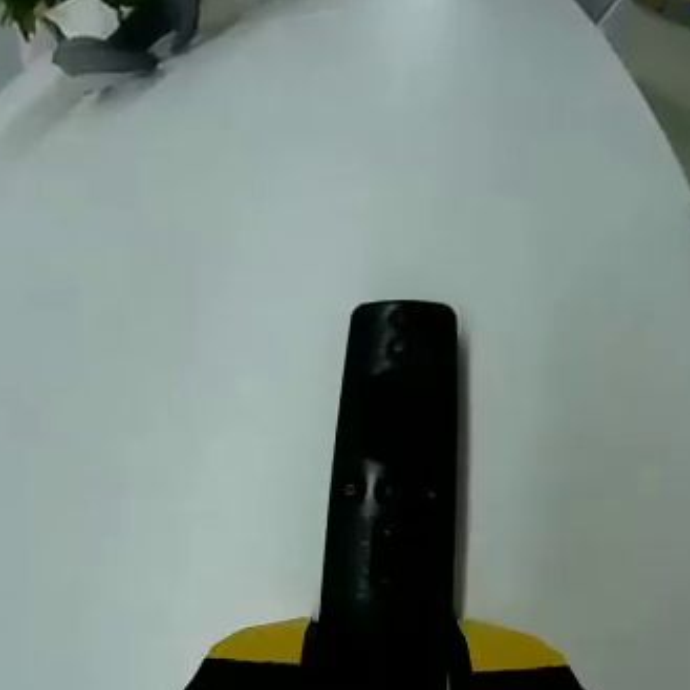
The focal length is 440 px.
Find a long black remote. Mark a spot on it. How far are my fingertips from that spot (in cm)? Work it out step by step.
Where the fingertips would meet: at (383, 573), depth ≈ 12.4 cm
Long black remote: at (380, 632), depth ≈ 9.9 cm
Ahead = object depth − fingertip depth = 9.9 − 12.4 = -2.5 cm
Right of the fingertips ≈ 0.0 cm
Down from the fingertips ≈ 0.6 cm
Straight-line distance = √(ahead² + right² + down²) = √((-2.5)² + 0.0² + 0.6²) = 2.6 cm
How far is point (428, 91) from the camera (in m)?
0.234
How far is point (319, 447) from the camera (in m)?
0.146
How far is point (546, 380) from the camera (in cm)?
15.2
